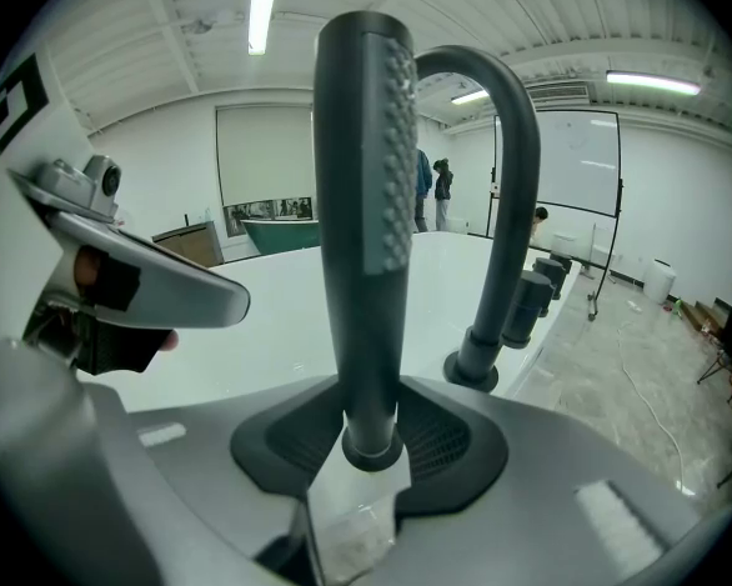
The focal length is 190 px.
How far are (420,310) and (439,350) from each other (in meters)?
0.265

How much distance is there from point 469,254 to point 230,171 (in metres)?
3.325

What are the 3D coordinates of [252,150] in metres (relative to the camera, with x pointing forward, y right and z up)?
(2.217, -1.749, 2.155)

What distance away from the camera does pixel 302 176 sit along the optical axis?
2.740 m

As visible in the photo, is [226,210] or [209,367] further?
[226,210]

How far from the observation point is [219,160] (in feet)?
6.716

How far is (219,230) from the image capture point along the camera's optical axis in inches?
95.87

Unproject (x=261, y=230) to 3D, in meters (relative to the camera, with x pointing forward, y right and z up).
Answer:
(2.123, -1.305, 0.771)

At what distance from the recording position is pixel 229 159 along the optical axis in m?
2.111

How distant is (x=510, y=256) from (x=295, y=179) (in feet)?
11.221

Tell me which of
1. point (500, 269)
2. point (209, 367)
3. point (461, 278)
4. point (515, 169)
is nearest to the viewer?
point (515, 169)

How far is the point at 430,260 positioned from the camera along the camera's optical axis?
97.1 cm

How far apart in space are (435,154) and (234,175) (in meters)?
3.899

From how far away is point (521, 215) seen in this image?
8.7 centimetres

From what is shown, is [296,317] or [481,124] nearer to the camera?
[296,317]

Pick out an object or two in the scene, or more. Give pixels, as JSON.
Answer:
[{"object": "holder", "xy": [372, 449]}]

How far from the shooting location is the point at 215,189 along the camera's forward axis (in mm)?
2183

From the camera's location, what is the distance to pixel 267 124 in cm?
212.7
